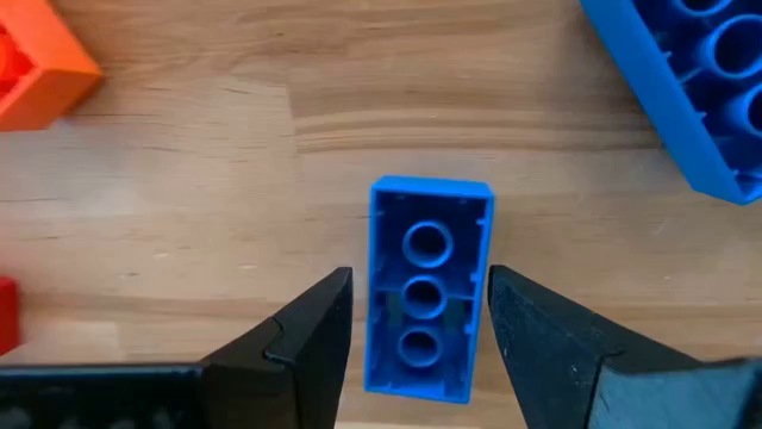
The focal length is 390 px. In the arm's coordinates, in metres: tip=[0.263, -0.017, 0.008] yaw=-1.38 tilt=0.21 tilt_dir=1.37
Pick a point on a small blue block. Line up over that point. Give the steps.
Small blue block: pixel (425, 286)
Where the gripper would land: (425, 281)
Offset right in the picture ≈ 0.001 m
Offset up in the picture ≈ -0.001 m
Picture right, in the arm's axes = (cos(yaw), sin(yaw)) = (cos(-1.38), sin(-1.38)) = (0.190, -0.982)
Picture up, in the arm's axes = (-sin(yaw), cos(yaw)) = (0.982, 0.190)
Move = offset right × picture right + offset up × picture up = 0.001 × (0.190, -0.982) + (-0.001) × (0.982, 0.190) = (-0.001, -0.001) m
Goal = tip + move = (0.263, -0.017) + (-0.001, -0.001) = (0.262, -0.018) m
Length of the move = √((-0.001)² + (-0.001)²) = 0.001 m
Lined up before moving (within 0.02 m)? 0.001 < 0.02, so yes
